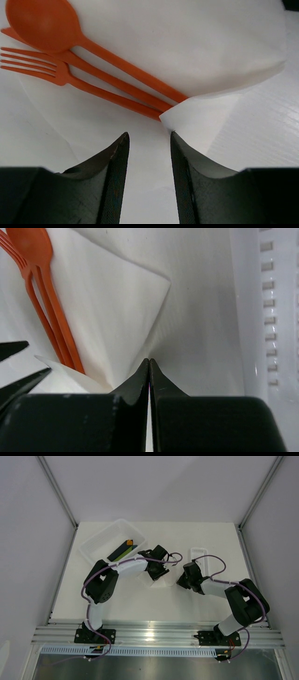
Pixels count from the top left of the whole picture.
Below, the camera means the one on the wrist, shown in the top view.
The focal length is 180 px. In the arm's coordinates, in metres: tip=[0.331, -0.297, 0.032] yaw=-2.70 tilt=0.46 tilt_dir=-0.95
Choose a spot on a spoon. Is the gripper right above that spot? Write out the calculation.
Spoon: at (42, 23)
Going straight down, the gripper lands at: (149, 127)
Offset right in the picture ≈ -0.072 m
Offset up in the picture ≈ 0.085 m
Picture right, in the arm's axes = (cos(yaw), sin(yaw)) = (cos(-2.70), sin(-2.70)) = (-0.904, -0.427)
Picture up, in the arm's axes = (-sin(yaw), cos(yaw)) = (0.427, -0.904)
Move = offset right · picture right + offset up · picture up = -0.072 · (-0.904, -0.427) + 0.085 · (0.427, -0.904) = (0.101, -0.046) m
New position = tip + move = (0.331, -0.297) + (0.101, -0.046) = (0.432, -0.343) m
Distance to move = √(0.101² + (-0.046)²) = 0.111 m
Lined up (within 0.02 m)? 0.111 ≥ 0.02, so no
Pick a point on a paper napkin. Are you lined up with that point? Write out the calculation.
Paper napkin: at (196, 46)
Going straight down, the gripper lands at: (149, 127)
Offset right in the picture ≈ 0.035 m
Offset up in the picture ≈ 0.069 m
Picture right, in the arm's axes = (cos(yaw), sin(yaw)) = (cos(-2.70), sin(-2.70)) = (-0.904, -0.427)
Picture up, in the arm's axes = (-sin(yaw), cos(yaw)) = (0.427, -0.904)
Move = offset right · picture right + offset up · picture up = 0.035 · (-0.904, -0.427) + 0.069 · (0.427, -0.904) = (-0.002, -0.077) m
New position = tip + move = (0.331, -0.297) + (-0.002, -0.077) = (0.329, -0.374) m
Distance to move = √((-0.002)² + (-0.077)²) = 0.077 m
Lined up (within 0.02 m)? 0.077 ≥ 0.02, so no
